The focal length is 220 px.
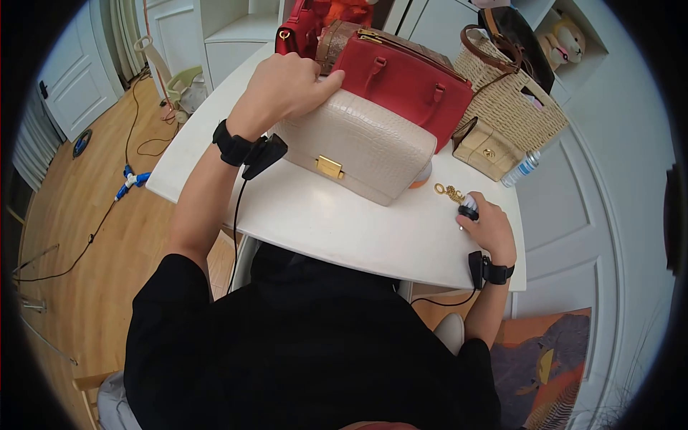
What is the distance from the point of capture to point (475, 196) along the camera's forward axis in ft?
1.268

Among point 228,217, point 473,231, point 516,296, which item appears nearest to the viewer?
point 228,217

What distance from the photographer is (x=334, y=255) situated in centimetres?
34.1

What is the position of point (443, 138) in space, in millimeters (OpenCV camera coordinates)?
(219, -181, 433)

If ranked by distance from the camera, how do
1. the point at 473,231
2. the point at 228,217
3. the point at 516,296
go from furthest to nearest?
the point at 516,296 → the point at 473,231 → the point at 228,217

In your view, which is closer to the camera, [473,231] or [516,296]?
[473,231]

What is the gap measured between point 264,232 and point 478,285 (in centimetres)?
39.4

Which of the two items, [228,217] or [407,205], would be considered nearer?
[228,217]

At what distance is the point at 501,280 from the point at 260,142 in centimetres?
43.1

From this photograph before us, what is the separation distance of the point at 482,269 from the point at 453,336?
0.147 metres

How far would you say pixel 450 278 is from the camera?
372mm

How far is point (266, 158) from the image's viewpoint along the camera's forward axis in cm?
26.8

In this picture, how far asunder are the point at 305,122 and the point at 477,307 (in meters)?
0.450

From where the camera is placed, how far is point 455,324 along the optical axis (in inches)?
14.72

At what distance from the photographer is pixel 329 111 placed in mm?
252

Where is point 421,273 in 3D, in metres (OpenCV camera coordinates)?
(0.134, 0.094, 0.364)

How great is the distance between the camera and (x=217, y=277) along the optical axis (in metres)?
0.902

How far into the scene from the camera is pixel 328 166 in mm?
337

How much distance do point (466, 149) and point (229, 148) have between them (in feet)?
1.710

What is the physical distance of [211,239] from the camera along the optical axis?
285 millimetres

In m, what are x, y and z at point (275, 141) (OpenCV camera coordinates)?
(-0.089, -0.101, 0.259)

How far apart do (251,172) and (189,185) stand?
3.53 inches
